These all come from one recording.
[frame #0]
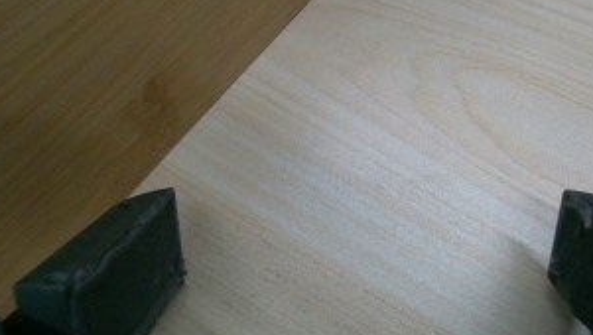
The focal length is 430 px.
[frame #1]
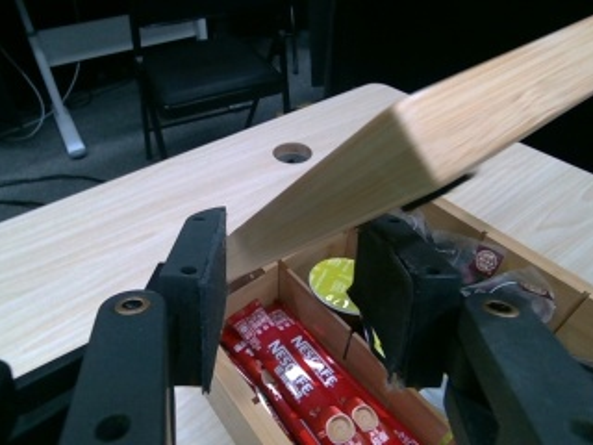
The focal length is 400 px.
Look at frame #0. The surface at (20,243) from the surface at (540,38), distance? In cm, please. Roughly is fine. Around 15 cm
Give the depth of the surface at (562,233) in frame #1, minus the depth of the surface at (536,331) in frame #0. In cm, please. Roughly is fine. 33 cm
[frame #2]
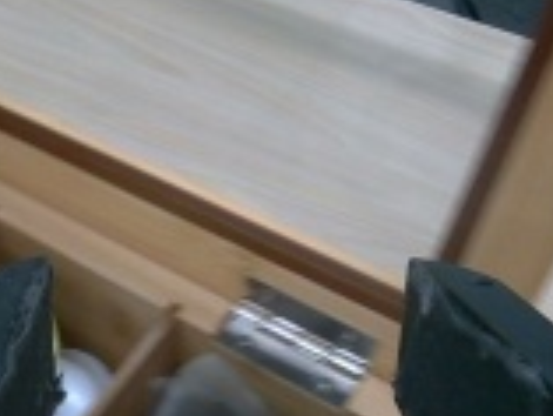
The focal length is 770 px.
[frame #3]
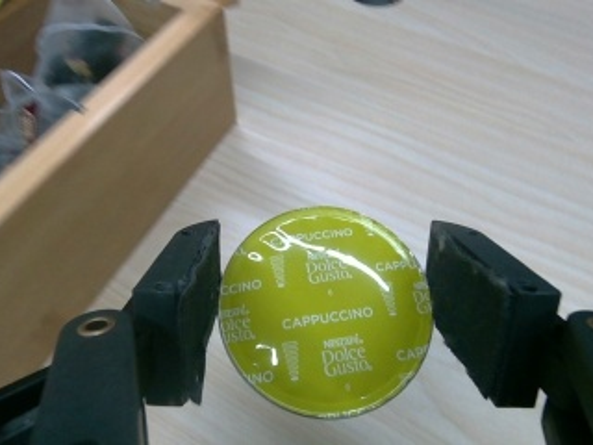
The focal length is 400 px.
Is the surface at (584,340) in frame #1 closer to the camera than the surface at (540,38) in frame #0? No
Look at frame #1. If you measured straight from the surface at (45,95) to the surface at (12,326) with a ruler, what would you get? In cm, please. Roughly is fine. Around 186 cm
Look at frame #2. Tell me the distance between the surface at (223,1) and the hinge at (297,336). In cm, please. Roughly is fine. Around 27 cm
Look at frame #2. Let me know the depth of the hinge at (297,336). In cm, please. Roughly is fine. Around 21 cm
